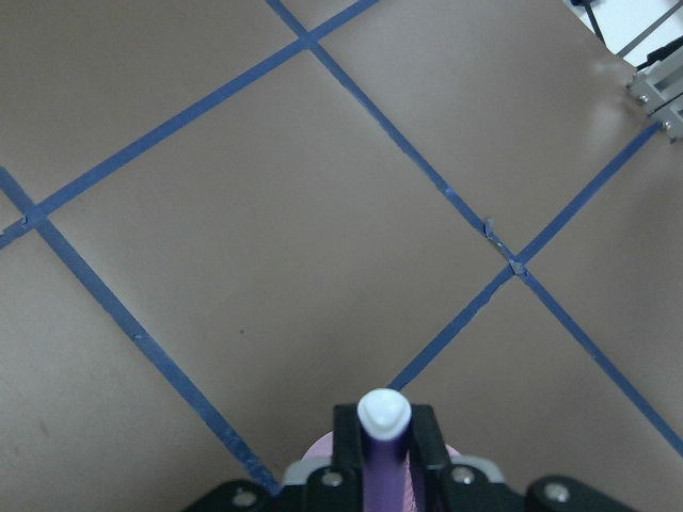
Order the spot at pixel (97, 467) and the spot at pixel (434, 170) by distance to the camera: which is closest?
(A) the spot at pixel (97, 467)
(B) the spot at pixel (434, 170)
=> A
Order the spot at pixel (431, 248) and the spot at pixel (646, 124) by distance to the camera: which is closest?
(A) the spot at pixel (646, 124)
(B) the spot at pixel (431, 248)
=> B
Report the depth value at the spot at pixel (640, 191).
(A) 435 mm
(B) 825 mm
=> A
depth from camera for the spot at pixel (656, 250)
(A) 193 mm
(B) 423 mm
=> B
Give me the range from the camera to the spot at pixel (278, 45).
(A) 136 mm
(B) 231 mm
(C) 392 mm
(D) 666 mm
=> C
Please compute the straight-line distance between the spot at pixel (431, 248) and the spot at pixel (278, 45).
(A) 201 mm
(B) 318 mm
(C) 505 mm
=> A
